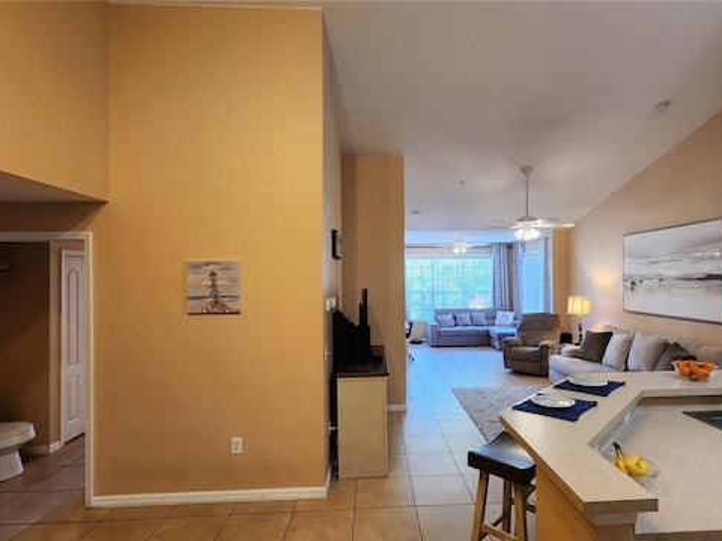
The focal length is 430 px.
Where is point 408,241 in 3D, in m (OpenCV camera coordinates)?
(1.24, -0.75, 10.98)

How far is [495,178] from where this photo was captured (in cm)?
575

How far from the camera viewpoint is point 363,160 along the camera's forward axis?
16.9 feet

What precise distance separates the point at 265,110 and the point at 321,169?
0.57m

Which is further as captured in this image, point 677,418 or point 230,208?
point 230,208

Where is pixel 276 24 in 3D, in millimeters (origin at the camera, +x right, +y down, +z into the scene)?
(-590, -1735, 3091)

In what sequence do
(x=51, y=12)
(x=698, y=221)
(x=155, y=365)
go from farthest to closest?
1. (x=698, y=221)
2. (x=155, y=365)
3. (x=51, y=12)

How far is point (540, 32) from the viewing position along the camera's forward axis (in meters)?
3.13

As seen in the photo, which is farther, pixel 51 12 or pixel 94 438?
pixel 94 438

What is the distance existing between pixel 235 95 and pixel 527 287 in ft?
29.0

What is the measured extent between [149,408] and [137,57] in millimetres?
2418

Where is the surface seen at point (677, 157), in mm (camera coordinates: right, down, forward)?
(3783, -1357, 4856)

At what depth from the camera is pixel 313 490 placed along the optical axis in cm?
305

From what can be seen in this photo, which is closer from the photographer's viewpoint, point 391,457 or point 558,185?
point 391,457

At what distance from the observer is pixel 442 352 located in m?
9.48

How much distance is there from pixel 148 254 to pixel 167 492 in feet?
5.39

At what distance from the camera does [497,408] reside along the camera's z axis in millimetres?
5020

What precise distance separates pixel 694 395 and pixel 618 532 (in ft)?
4.87

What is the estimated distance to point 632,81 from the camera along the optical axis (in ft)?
12.1

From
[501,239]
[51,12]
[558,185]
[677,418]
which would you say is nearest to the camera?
[677,418]

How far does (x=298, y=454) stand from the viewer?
10.0 ft

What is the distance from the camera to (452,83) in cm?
375

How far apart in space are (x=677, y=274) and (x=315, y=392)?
15.1ft
